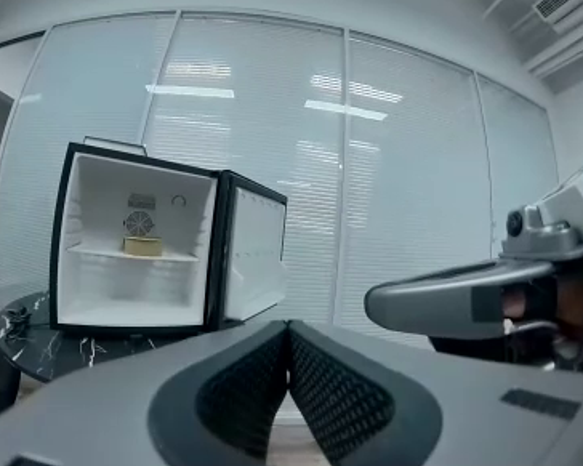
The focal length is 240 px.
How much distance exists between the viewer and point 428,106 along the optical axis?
1356 millimetres

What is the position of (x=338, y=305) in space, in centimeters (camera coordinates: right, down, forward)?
(24.4, 37.5, 122.9)

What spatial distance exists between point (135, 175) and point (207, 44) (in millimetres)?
1101

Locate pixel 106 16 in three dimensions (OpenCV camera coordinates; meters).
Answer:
(-1.259, -1.438, 0.993)

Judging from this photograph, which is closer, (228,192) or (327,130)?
(228,192)

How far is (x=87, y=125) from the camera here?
1022 mm

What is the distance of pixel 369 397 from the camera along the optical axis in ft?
0.200

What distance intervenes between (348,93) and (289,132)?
1.483ft

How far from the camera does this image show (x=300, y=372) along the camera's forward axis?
9.8 centimetres

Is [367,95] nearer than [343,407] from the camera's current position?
No

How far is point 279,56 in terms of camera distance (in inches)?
47.62

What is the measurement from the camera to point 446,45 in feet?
4.568

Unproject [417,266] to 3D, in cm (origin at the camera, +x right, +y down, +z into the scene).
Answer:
(72.1, 20.3, 131.3)

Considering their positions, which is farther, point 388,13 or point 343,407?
point 388,13

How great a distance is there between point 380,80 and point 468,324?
1.630 metres

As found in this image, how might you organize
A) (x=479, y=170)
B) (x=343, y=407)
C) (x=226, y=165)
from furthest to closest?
(x=479, y=170), (x=226, y=165), (x=343, y=407)

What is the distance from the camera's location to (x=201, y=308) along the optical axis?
660mm

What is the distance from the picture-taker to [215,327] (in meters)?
0.643

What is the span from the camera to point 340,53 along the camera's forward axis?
126.6 cm

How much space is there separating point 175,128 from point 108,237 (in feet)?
2.382

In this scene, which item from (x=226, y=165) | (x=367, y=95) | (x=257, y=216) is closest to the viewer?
(x=257, y=216)

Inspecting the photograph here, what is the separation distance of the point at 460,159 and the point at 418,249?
0.701 metres

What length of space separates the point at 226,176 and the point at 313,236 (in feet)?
2.169
